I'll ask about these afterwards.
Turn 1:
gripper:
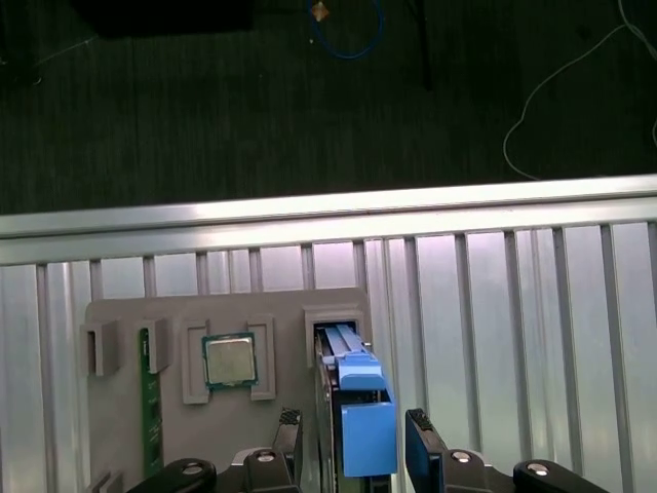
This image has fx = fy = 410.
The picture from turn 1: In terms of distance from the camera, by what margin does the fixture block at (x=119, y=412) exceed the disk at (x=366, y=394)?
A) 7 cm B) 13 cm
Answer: B) 13 cm
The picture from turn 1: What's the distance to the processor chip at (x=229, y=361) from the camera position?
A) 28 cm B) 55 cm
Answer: A) 28 cm
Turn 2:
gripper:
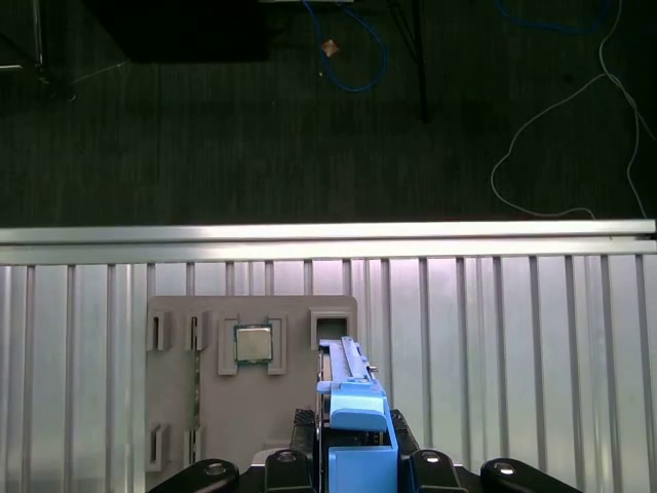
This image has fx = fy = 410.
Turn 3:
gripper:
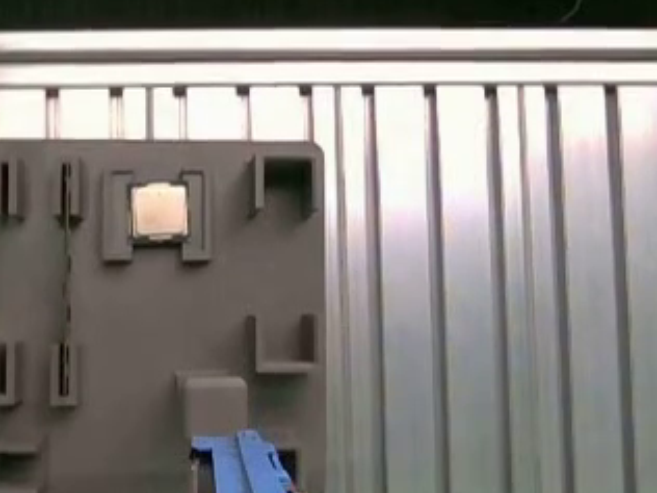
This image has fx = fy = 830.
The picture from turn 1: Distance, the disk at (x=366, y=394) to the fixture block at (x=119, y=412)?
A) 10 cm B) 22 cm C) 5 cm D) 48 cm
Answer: B) 22 cm
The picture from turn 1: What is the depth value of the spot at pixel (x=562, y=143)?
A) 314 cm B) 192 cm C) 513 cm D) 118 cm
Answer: D) 118 cm
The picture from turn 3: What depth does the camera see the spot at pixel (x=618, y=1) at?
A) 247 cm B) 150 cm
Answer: B) 150 cm
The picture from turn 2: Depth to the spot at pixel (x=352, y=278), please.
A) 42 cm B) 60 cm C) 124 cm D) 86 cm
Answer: A) 42 cm
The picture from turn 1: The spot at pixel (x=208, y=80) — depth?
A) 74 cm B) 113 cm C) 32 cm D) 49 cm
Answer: B) 113 cm
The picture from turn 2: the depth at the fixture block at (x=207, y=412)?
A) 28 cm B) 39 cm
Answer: B) 39 cm
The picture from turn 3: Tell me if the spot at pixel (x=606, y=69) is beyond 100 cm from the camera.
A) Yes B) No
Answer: B) No
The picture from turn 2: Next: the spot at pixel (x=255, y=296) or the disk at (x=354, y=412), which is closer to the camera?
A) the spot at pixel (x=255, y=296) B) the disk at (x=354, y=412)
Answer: B) the disk at (x=354, y=412)
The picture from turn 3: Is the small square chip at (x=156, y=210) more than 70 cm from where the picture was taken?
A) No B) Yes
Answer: A) No
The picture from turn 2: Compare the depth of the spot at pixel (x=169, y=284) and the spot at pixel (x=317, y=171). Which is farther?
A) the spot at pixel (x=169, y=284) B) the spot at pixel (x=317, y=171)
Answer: B) the spot at pixel (x=317, y=171)
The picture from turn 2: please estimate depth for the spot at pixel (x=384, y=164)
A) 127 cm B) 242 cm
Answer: A) 127 cm
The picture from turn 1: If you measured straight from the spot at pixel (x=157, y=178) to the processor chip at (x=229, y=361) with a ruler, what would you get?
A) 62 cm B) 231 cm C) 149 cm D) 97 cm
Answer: D) 97 cm
